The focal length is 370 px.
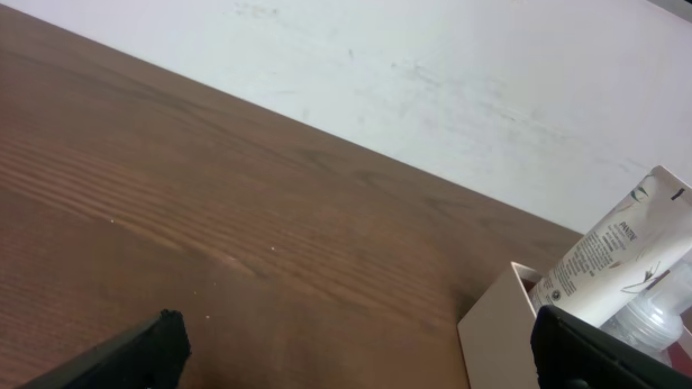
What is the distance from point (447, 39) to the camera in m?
0.529

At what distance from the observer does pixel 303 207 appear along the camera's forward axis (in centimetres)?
42.3

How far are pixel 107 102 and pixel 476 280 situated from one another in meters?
0.496

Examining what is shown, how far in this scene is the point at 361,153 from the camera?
59.9 centimetres

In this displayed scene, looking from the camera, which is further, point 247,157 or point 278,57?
point 278,57

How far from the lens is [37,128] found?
1.190ft

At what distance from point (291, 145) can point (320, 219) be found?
6.39 inches

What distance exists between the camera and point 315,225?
0.404 meters

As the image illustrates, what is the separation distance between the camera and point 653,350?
0.830 ft

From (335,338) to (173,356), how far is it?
0.229 meters

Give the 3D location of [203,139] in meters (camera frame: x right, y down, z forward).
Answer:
(-0.178, -0.068, 0.459)

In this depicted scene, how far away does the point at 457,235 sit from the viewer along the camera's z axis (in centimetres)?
50.1

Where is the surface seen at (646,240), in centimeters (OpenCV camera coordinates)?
(18.6, 2.8, 22.1)

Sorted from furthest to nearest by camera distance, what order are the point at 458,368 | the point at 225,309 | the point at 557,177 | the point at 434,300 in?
the point at 557,177
the point at 434,300
the point at 458,368
the point at 225,309

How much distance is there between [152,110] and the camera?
0.470 meters

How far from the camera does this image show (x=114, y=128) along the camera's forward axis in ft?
1.344

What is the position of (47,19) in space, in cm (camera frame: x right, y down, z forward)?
(-45.6, -26.7, 56.2)

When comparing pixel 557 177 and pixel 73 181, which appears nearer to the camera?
pixel 73 181

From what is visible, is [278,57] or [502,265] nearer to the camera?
[502,265]

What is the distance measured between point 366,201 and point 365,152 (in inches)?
5.86

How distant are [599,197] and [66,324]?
75.6 cm

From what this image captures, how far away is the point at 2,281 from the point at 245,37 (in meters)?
0.436

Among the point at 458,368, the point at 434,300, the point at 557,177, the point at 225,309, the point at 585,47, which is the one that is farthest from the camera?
the point at 557,177
